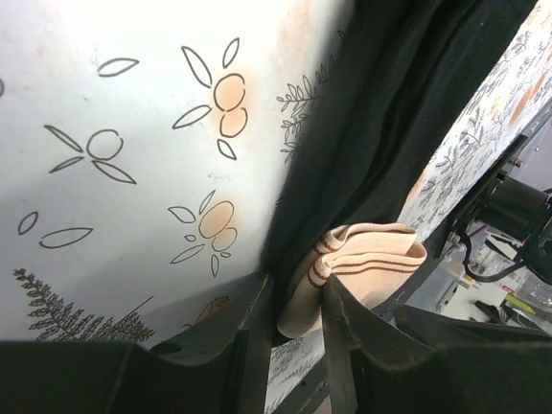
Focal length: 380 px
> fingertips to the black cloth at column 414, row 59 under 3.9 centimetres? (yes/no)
no
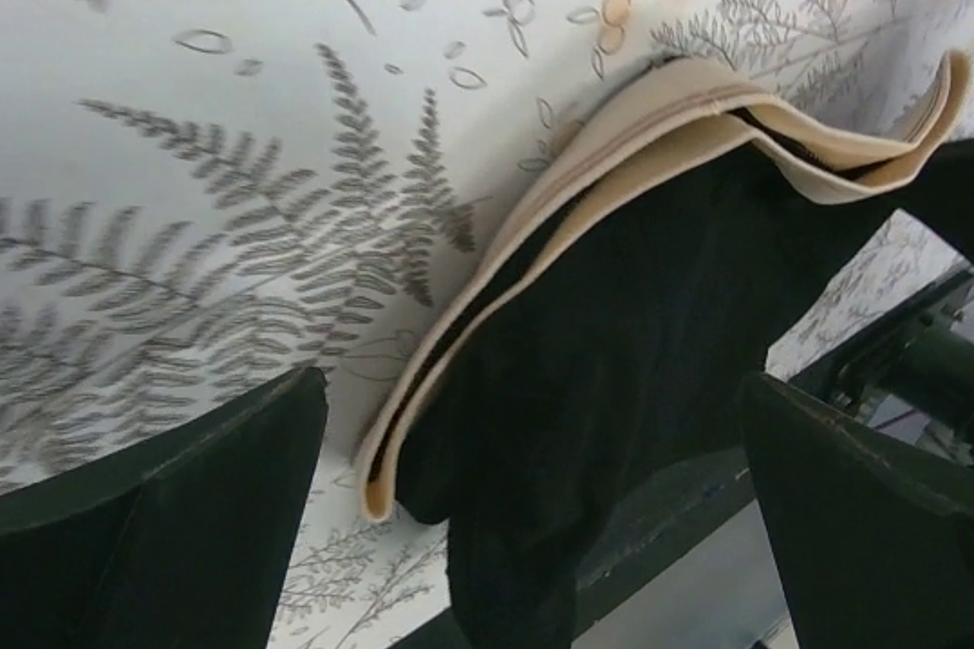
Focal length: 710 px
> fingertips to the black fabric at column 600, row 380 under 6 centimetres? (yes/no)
yes
